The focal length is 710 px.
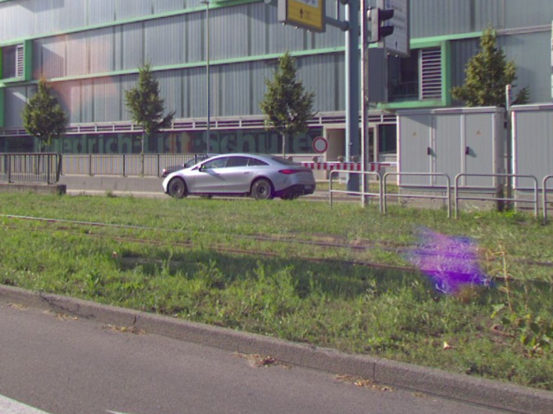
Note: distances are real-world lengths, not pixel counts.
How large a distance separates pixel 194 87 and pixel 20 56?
2092 cm

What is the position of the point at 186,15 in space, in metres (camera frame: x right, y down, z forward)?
(-5.99, -12.43, 46.25)

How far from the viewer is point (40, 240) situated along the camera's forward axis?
10830 mm

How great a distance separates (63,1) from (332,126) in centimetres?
2531

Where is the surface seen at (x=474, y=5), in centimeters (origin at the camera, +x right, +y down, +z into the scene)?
(991, -999, 3701)

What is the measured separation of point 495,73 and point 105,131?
29172 millimetres

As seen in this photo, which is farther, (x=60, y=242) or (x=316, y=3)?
(x=316, y=3)

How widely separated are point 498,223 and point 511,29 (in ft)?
81.1

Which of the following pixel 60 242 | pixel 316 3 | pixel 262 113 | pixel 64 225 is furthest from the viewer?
pixel 262 113

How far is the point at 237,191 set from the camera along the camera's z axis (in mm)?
22129

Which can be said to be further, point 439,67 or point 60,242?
point 439,67

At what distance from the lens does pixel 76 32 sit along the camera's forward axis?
51723 millimetres

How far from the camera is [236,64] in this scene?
4452 centimetres

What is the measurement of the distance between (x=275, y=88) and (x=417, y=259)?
28015mm

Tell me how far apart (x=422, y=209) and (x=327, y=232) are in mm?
4574

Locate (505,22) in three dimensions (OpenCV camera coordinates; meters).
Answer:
(11.14, -8.91, 36.29)

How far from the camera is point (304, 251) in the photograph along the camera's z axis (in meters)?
10.4

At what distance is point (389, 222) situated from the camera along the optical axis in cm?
1472

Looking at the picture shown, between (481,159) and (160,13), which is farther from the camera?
(160,13)

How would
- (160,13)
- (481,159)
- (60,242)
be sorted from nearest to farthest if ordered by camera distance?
1. (60,242)
2. (481,159)
3. (160,13)

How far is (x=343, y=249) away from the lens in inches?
425

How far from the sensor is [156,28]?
4766 cm

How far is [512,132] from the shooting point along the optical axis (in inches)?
624
